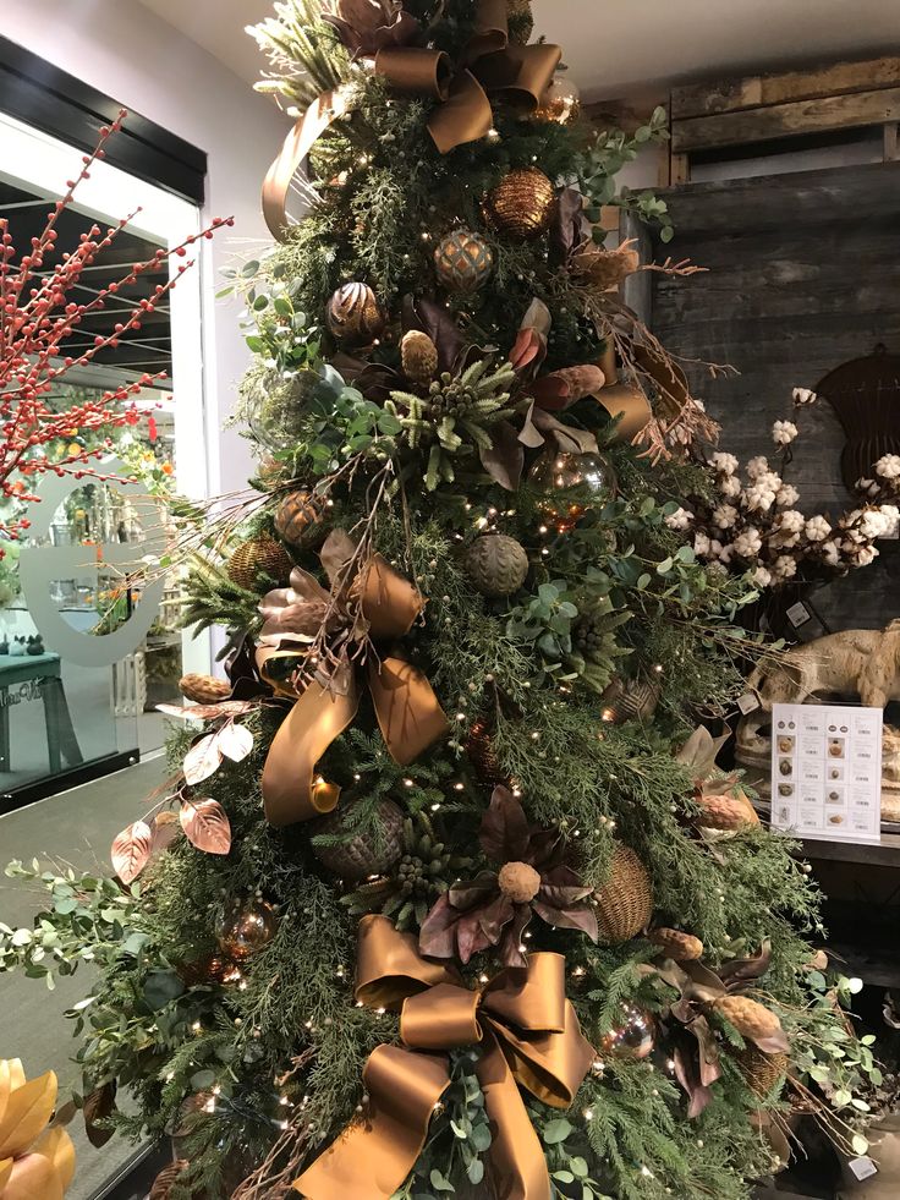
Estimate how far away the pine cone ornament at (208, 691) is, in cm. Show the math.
Edges: (178, 684), (230, 694)
Actual size ~ 5.6 cm
Size in the image = sqrt((230 - 178)**2 + (694 - 684)**2) = 53 px
Focal length ~ 830 px
Depth = focal length * actual size / size in the image = 830 * 5.6 / 53 = 87.7 cm
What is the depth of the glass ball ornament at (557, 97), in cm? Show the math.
Edges: (567, 78), (543, 120)
Actual size ~ 5.3 cm
Size in the image = sqrt((567 - 543)**2 + (120 - 78)**2) = 48 px
Depth = focal length * actual size / size in the image = 830 * 5.3 / 48 = 91.6 cm
